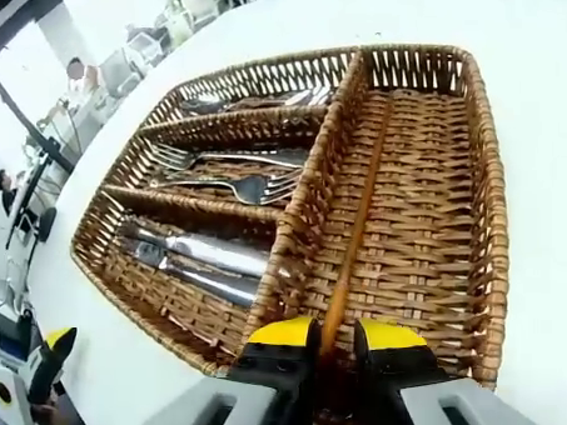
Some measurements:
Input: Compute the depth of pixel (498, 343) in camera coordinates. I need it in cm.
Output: 6.0 cm.
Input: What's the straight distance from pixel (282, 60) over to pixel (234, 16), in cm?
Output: That's roughly 70.7 cm.
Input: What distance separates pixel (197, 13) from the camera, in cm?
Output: Looks like 224.1 cm.
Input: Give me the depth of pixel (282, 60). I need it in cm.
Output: Estimated at 22.4 cm.
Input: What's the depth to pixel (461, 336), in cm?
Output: I'd say 9.6 cm.
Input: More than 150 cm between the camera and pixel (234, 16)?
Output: no
